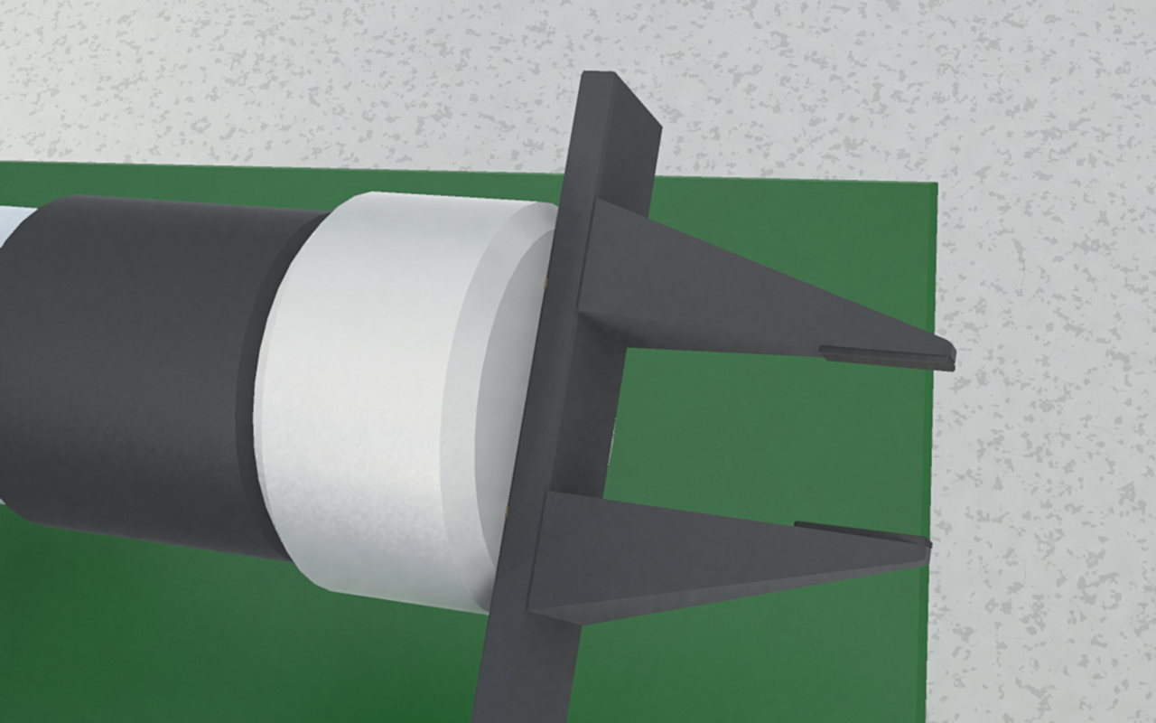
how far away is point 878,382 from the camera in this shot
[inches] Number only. 15.5
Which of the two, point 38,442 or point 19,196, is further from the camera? point 19,196
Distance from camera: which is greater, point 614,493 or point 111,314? point 614,493
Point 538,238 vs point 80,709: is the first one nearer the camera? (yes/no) yes
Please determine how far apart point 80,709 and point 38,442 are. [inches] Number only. 4.7
